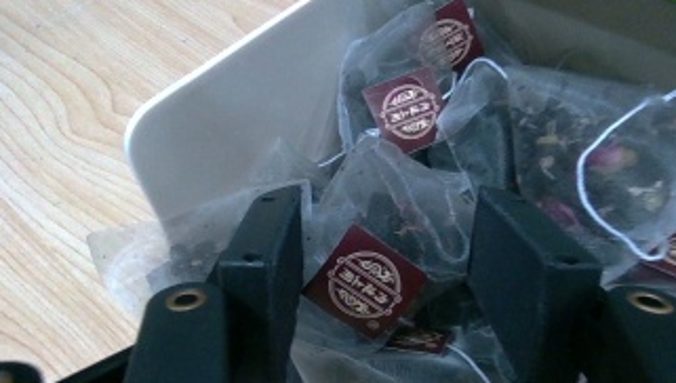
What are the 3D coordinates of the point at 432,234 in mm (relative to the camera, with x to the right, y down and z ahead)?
(20, 9, 97)

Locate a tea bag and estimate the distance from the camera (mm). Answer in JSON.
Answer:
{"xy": [375, 257], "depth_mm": 86}

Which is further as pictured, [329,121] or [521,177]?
[329,121]

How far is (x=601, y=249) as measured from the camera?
9.0 centimetres

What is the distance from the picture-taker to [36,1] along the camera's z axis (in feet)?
1.12

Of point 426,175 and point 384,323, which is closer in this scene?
point 384,323

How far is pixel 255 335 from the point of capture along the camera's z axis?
7.1cm

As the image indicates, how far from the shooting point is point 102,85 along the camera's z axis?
11.04 inches

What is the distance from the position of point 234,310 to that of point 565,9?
13.7 cm

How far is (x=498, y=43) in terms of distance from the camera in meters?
0.14

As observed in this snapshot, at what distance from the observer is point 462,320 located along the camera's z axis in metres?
0.10

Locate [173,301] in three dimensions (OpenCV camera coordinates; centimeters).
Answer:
(-2.4, 1.6, 6.7)

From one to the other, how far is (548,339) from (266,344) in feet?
0.14

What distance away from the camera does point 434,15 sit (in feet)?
0.42

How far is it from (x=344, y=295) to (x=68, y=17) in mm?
343

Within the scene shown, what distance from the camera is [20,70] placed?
291 millimetres

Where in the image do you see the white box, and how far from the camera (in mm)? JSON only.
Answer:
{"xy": [203, 131], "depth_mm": 111}
